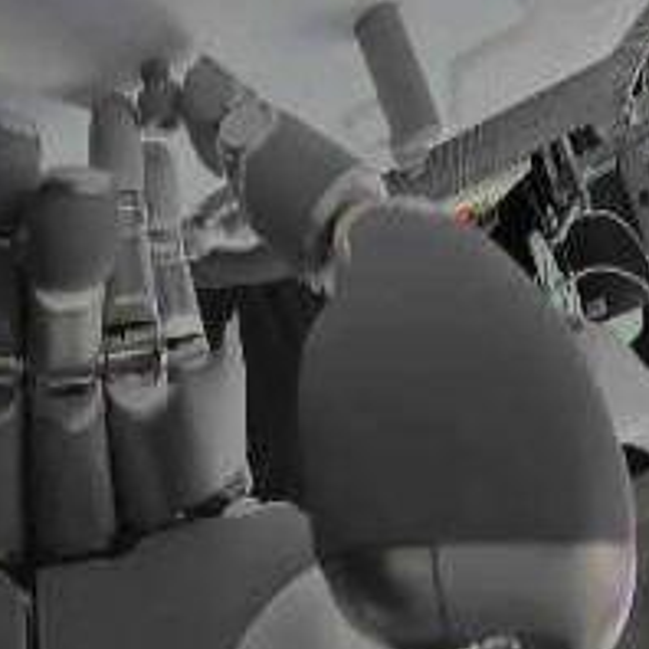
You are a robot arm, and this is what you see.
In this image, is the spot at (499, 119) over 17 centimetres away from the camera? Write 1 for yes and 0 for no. 1
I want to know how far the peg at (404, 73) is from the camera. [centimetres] Approximately 12.4 centimetres.
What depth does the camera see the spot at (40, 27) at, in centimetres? Its depth is about 7.5 centimetres.
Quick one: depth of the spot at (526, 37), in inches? Roughly 8.1 inches.
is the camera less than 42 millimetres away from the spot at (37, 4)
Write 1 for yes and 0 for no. 0
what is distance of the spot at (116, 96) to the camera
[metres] Roughly 0.102 metres.
